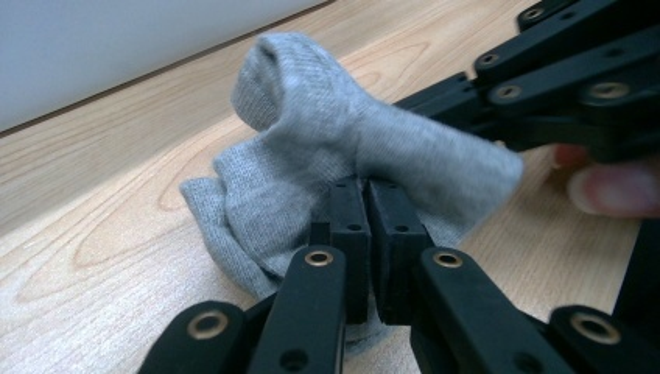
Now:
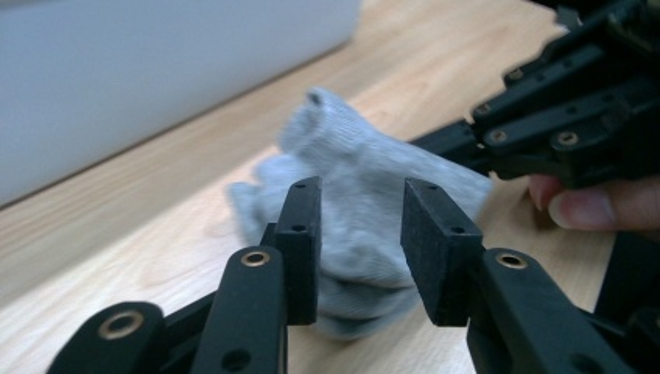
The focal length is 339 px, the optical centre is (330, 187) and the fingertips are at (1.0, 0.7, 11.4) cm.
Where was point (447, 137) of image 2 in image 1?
[441, 96]
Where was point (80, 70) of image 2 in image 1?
out of view
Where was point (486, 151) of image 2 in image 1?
[492, 113]
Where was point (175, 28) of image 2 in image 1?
out of view
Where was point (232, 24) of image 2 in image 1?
out of view
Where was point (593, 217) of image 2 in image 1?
[627, 200]
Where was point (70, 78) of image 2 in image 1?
out of view
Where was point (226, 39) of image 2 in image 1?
out of view
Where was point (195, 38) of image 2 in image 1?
out of view
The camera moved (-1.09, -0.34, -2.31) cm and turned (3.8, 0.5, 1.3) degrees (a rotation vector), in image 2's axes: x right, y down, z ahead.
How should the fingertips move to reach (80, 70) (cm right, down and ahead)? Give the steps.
Same point in image 1: out of view, so can't triangulate
Estimated depth ≈ 12.7 cm
Right of the camera = (x - centre x) × depth / focal length = (80 - 330) × 12.7 / 339 = -9.4 cm
Down from the camera = (y - centre y) × depth / focal length = (70 - 187) × 12.7 / 339 = -4.4 cm
From the fingertips = (right, down, depth) - fingertips = (-9.4, -4.4, 12.7) - (1.0, 0.7, 11.4) = (-10.4, -5.1, 1.3) cm
Between the fingers? no
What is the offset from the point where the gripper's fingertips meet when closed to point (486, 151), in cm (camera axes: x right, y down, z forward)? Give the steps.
Same point in image 1: (492, 113)
Lens distortion: small
Without the rotation = (492, 113) rotated by (-3.8, -0.5, -1.3) degrees = (485, 133)
Parallax in y = 133 - 151 = -18 px
Pixels from centre = 133 - 187 = -54 px
Depth = (focal length × move down - pixels from centre × move ahead) / parallax = (339 × (-0.34) - (-54) × (-2.31)) / (-18) = (-115.26 - 124.74) / (-18) = -240 / (-18) = 13.3 cm
Right of the camera = (x - centre x) × depth / focal length = (486 - 330) × 13.3 / 339 = 6.1 cm
Down from the camera = (y - centre y) × depth / focal length = (151 - 187) × 13.3 / 339 = -1.4 cm
From the fingertips = (right, down, depth) - fingertips = (6.1, -1.4, 13.3) - (1.0, 0.7, 11.4) = (5.1, -2.1, 1.9) cm
Between the fingers? no
